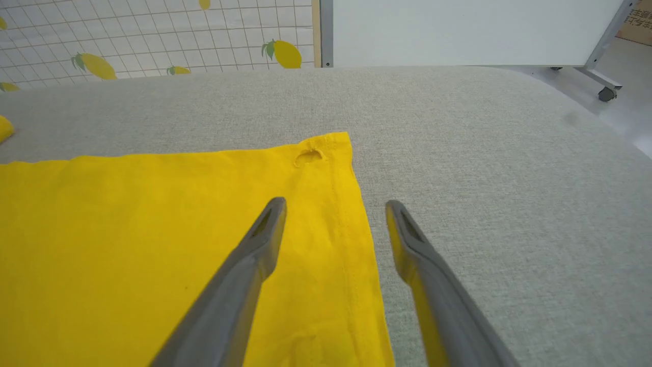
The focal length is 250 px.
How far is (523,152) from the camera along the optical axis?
0.21 m

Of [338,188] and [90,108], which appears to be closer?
[338,188]

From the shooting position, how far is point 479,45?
924 millimetres

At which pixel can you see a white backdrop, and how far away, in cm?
[153, 36], 68.6 cm

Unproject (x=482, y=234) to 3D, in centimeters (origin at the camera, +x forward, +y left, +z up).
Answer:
(15.0, -9.5, -3.1)

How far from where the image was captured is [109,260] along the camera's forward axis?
0.431 ft

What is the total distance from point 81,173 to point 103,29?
0.78 metres

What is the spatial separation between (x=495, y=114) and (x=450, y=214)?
153mm

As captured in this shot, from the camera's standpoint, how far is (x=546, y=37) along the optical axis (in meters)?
0.91

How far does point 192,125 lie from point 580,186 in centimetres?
31.9

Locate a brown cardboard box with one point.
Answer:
[637, 20]

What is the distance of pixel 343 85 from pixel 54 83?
1.02 metres

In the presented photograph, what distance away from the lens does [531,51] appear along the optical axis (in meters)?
0.95

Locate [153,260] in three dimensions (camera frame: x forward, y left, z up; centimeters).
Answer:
(13.2, 9.2, -4.2)

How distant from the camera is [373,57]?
0.93 meters

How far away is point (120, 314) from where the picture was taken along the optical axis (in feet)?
0.37

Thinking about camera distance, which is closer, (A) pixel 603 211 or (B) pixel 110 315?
(B) pixel 110 315

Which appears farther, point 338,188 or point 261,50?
point 261,50

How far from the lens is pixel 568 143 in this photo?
0.22 m
